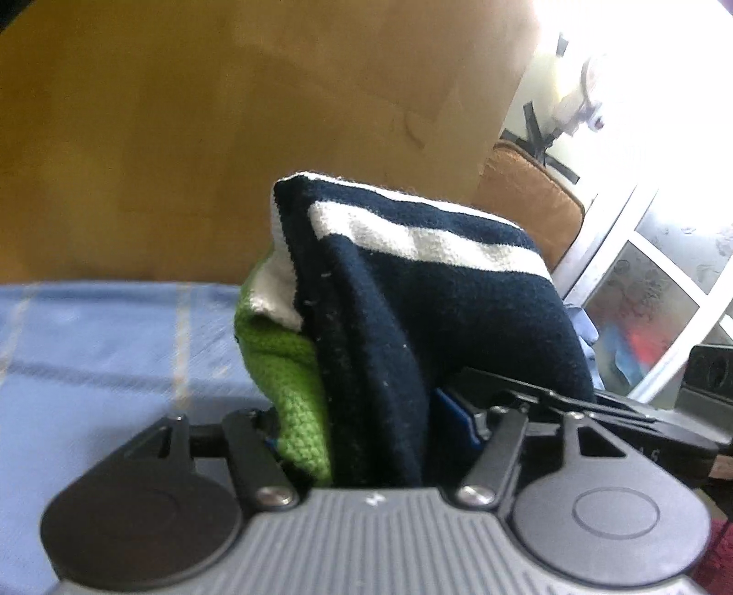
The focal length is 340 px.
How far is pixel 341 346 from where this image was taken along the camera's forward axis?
104 millimetres

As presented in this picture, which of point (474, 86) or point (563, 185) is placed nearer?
point (474, 86)

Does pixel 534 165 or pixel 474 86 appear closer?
pixel 474 86

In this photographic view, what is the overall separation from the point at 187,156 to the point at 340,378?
237mm

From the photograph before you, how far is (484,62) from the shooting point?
27.8cm

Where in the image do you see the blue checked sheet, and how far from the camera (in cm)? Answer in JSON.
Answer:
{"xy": [92, 347], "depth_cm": 18.7}

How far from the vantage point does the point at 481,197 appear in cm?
38.8

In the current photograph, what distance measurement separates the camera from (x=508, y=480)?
0.06 meters

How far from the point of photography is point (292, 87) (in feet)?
0.75

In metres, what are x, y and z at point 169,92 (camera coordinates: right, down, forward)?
(-0.156, -0.169, 0.183)

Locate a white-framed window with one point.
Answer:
(650,284)

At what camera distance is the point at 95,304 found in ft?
0.70

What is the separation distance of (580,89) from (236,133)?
1.403ft

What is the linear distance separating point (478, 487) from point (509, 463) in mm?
13

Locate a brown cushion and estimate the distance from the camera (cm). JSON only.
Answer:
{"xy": [531, 211], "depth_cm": 44.5}

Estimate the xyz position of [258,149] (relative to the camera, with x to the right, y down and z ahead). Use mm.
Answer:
(-97, -138, 250)

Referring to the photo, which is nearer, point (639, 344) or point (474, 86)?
point (474, 86)

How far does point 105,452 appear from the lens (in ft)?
0.46

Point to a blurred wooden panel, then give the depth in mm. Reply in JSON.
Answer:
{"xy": [228, 137], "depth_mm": 231}

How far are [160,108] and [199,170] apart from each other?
2.62 inches

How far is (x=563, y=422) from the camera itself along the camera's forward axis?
8.4cm
